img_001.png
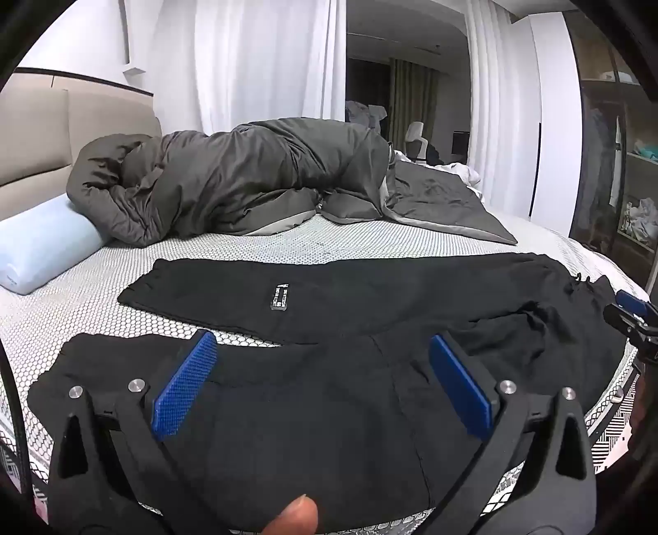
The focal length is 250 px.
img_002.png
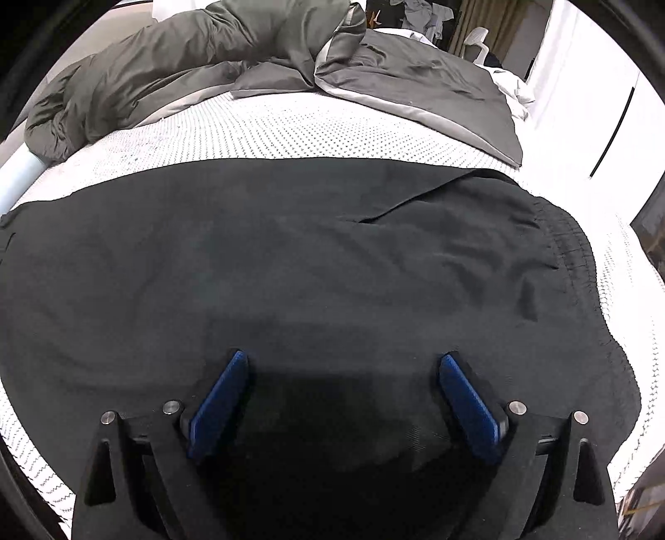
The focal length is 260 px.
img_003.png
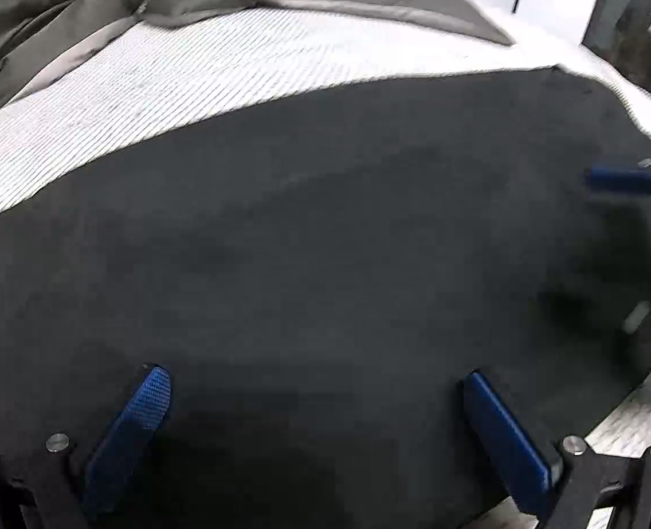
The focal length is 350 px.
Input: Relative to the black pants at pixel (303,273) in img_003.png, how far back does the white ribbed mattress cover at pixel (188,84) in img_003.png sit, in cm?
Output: Approximately 14.9 centimeters.
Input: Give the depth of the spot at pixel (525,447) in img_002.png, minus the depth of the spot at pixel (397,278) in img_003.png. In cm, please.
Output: -11.3 centimeters.
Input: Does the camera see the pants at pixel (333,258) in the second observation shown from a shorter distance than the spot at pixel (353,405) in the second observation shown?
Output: No.
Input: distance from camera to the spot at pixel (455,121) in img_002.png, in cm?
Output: Approximately 30.1 centimeters.
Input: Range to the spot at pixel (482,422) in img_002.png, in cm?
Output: Approximately 7.0 centimeters.
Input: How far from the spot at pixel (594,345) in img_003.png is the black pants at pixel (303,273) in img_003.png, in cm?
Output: Approximately 15.7 centimeters.
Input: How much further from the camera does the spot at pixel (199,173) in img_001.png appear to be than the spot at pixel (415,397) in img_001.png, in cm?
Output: Approximately 40.7 centimeters.
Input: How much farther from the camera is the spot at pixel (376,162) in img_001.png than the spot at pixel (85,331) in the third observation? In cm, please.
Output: 81.4 centimeters.
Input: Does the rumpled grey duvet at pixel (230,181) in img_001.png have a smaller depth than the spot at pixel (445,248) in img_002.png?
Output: No.
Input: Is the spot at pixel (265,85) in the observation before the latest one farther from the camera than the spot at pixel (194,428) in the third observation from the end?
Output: Yes.
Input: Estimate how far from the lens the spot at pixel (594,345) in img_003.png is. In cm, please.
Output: Approximately 14.3 centimeters.
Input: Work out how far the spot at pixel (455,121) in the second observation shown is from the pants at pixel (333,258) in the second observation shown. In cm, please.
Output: Approximately 33.0 centimeters.
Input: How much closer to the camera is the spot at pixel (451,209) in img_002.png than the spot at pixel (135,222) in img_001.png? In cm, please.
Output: 41.5 centimeters.
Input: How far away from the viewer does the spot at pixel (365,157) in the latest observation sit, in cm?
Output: Approximately 21.4 centimeters.
